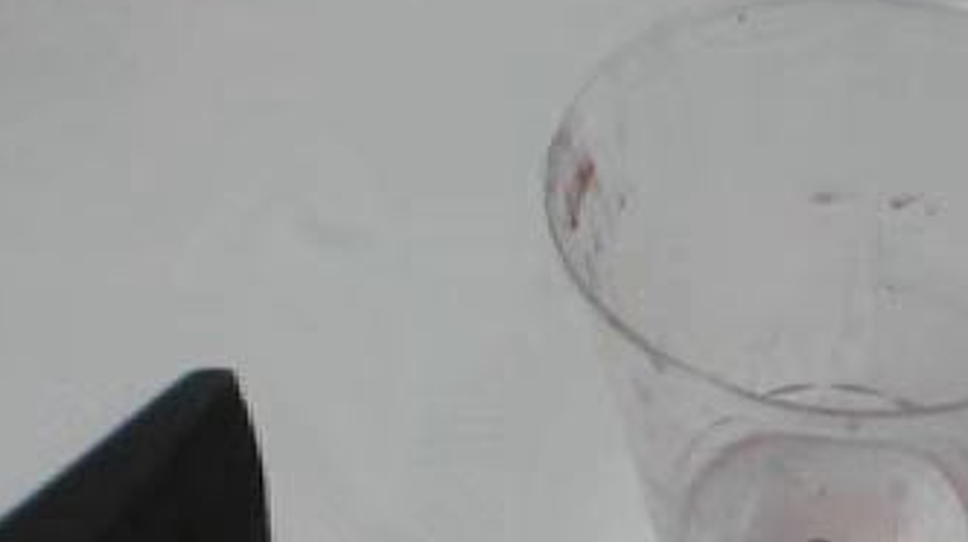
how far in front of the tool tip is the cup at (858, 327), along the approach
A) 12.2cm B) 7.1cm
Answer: A) 12.2cm
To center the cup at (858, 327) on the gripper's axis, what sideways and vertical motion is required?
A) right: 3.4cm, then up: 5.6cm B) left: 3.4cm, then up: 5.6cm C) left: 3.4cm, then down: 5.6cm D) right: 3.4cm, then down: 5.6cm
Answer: D) right: 3.4cm, then down: 5.6cm
